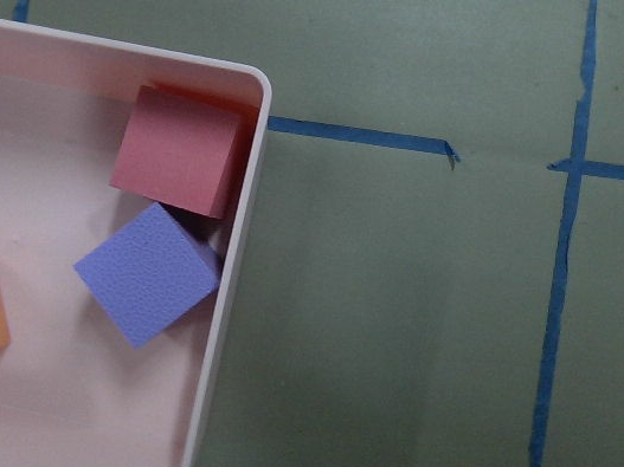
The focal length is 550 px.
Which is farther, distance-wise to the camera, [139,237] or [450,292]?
[450,292]

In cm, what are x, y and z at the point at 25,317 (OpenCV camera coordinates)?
(-19.4, 5.7, 37.0)

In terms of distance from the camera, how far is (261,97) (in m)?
0.286

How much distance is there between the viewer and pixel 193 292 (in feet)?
1.019

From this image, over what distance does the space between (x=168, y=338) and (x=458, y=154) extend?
23.3 cm

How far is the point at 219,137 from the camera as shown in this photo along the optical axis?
313 mm

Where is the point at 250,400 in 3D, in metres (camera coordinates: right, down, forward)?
(-0.041, 0.112, 0.371)

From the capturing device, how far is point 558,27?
0.374 metres

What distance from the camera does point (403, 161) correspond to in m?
0.373

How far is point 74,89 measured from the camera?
1.214ft

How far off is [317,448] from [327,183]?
17.8cm

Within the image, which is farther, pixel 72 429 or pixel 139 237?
pixel 72 429

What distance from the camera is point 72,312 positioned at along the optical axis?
0.370 m

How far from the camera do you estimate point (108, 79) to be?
329 millimetres

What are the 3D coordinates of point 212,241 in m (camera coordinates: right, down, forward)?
(-0.068, 0.006, 0.371)

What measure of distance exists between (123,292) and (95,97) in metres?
0.147

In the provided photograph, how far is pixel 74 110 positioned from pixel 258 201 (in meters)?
0.142

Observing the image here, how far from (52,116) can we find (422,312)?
285 mm

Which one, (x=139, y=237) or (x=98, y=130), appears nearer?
(x=139, y=237)

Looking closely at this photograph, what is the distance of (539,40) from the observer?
0.374m

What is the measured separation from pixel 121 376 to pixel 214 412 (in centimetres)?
6.7
